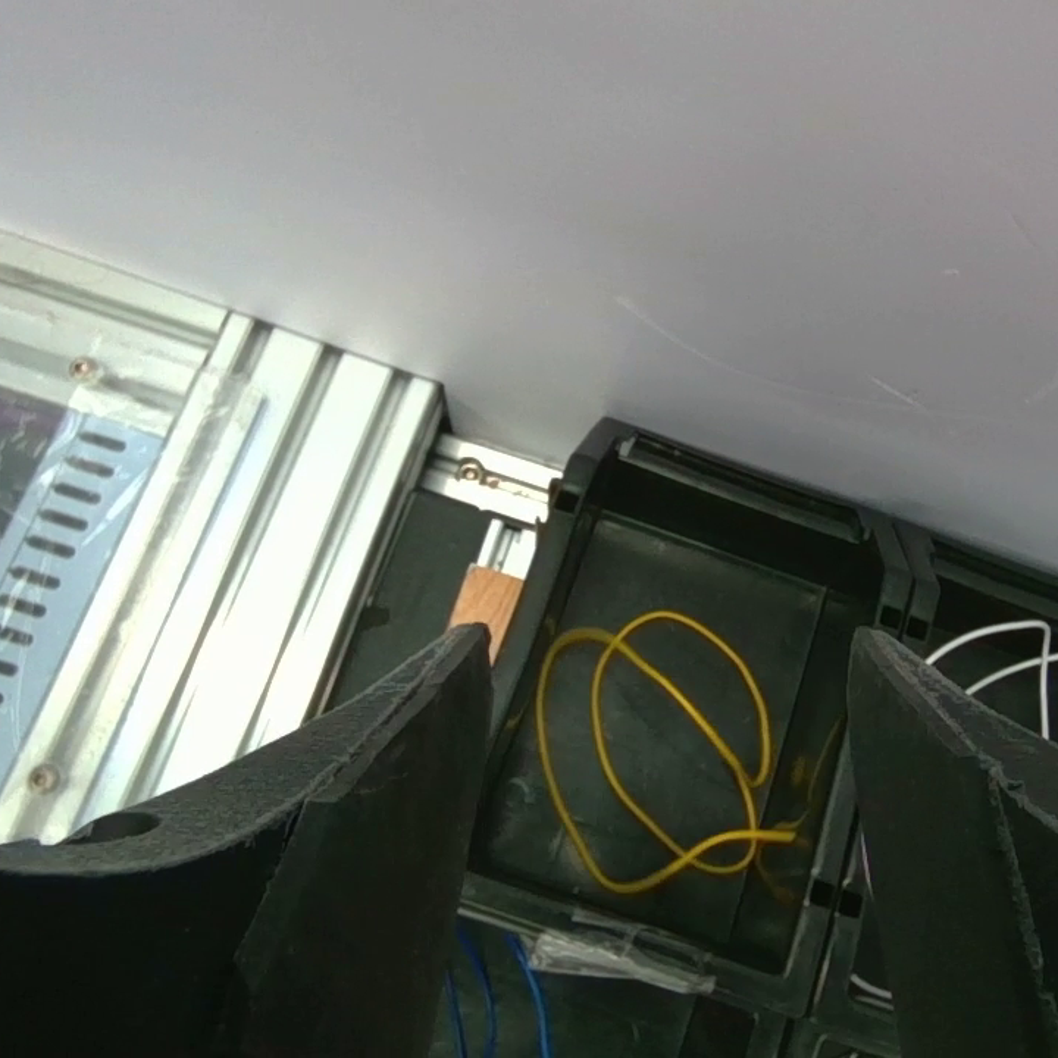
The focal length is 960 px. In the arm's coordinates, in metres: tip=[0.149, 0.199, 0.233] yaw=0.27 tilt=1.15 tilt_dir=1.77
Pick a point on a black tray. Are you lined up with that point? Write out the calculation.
Black tray: at (682, 534)
Where the gripper would land if lowered straight down: (579, 741)
Error right in the picture ≈ 0.038 m
Error up in the picture ≈ 0.083 m
Picture right, in the arm's axes = (cos(yaw), sin(yaw)) = (cos(0.27), sin(0.27)) = (0.964, 0.267)
Picture up, in the arm's axes = (-sin(yaw), cos(yaw)) = (-0.267, 0.964)
Move = error right × picture right + error up × picture up = 0.038 × (0.964, 0.267) + 0.083 × (-0.267, 0.964) = (0.014, 0.090) m
New position = tip + move = (0.149, 0.199) + (0.014, 0.090) = (0.163, 0.289) m
Length of the move = √(0.014² + 0.090²) = 0.091 m
Lined up (within 0.02 m)? 0.091 ≥ 0.02, so no
